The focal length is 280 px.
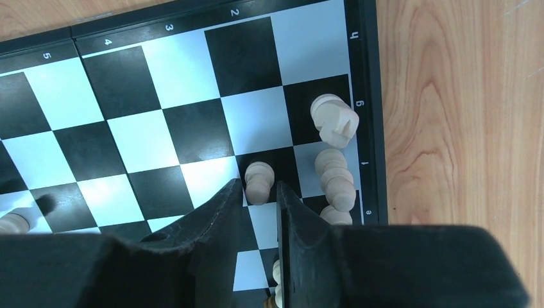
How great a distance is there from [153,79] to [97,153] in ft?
0.180

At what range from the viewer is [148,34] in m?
0.130

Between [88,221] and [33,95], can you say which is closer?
[33,95]

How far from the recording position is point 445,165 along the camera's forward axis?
16.3 centimetres

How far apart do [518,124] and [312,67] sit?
0.123 metres

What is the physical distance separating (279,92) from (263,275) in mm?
117

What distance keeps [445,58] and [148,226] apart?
19.2cm

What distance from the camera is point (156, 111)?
0.468ft

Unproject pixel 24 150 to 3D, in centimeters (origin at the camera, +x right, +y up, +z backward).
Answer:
(-13.9, 0.1, -15.5)

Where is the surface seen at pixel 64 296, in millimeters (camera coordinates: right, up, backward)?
(-22, -15, -29)

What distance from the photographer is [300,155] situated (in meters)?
0.147

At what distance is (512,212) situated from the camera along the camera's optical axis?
17.2 cm

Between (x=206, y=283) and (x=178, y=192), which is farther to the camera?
(x=178, y=192)

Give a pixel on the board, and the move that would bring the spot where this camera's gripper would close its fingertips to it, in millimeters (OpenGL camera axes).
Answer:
(147, 138), offset (-60, 26, 1)

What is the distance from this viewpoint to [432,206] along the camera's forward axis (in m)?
0.173

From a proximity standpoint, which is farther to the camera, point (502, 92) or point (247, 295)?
point (247, 295)

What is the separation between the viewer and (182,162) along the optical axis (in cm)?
15.2

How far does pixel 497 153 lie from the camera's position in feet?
0.520
